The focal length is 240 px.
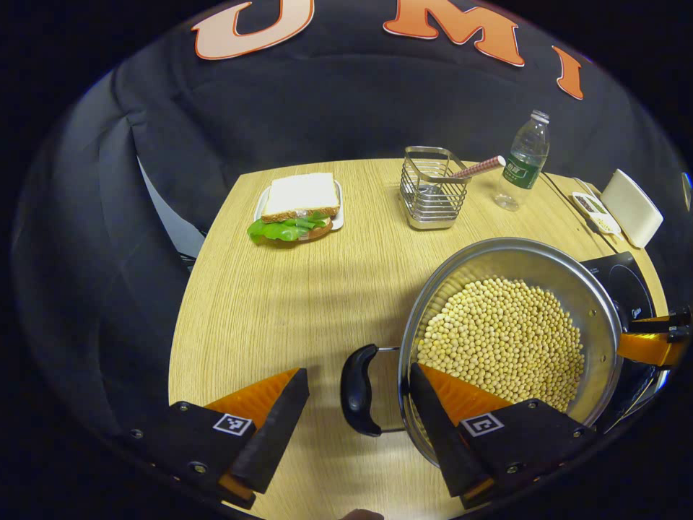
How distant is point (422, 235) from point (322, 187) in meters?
0.173

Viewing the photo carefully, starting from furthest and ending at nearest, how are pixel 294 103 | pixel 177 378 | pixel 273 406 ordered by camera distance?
pixel 294 103, pixel 177 378, pixel 273 406

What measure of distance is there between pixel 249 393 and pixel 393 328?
0.572ft

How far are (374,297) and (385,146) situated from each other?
0.468m

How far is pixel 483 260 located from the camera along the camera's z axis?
20.6 cm

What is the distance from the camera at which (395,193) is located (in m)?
0.402

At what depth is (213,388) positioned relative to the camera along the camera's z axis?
19.3 cm

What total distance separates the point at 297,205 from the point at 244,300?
0.526ft

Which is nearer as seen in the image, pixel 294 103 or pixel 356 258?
pixel 356 258

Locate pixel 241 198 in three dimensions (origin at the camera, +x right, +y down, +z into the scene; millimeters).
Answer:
(-215, -142, 423)

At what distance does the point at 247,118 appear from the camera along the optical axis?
42.8 centimetres

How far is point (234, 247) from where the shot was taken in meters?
0.334

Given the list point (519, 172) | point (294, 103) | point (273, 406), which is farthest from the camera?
point (294, 103)

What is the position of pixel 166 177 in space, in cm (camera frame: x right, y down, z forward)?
(-54.0, -28.2, 49.1)

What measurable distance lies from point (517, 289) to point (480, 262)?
0.252 ft

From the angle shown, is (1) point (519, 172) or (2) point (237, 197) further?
(2) point (237, 197)

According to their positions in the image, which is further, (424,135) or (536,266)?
(424,135)

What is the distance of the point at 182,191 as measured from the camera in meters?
0.548

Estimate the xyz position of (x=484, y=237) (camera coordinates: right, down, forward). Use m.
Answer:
(0.215, -0.041, 0.316)

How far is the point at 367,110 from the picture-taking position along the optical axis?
17.28 inches

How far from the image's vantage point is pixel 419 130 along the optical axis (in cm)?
47.6

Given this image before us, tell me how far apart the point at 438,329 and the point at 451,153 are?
0.279 m

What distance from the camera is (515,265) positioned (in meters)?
0.210
